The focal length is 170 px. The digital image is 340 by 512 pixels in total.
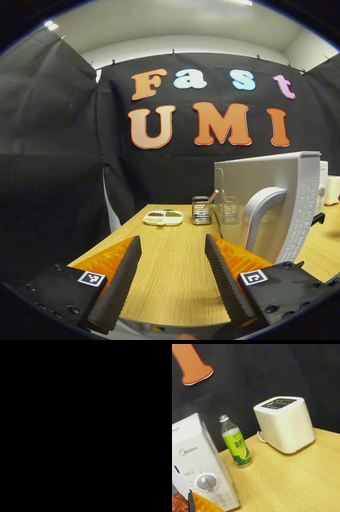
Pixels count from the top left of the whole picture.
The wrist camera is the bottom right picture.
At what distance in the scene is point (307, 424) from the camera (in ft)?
1.670

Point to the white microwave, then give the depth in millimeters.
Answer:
(203, 464), 306 millimeters

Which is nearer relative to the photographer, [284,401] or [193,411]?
[284,401]

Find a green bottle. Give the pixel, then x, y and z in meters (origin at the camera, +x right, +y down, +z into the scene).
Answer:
(236,443), at (-0.064, 0.056, 0.543)

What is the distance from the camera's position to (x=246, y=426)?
81.8cm

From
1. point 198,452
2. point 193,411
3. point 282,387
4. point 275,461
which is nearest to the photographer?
point 198,452

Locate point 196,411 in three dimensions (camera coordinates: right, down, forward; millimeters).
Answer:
(-268, -86, 711)

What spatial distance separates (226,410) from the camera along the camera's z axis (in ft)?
2.507

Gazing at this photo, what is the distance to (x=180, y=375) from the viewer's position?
2.134 feet

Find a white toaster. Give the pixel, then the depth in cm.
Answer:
(284, 423), 48.8 cm

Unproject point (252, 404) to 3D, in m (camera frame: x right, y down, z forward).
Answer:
(-0.012, -0.127, 0.809)

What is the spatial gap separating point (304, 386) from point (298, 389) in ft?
0.176

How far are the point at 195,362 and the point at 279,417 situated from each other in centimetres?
48.6

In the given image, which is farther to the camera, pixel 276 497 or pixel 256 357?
pixel 256 357

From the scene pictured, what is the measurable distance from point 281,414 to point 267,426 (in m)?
0.111

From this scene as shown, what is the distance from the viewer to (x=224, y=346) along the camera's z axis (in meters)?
0.704

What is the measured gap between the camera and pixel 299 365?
836 mm

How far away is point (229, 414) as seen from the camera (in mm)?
773

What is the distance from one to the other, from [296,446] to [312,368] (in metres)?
0.531

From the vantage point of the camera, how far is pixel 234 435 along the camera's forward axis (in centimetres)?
53.8
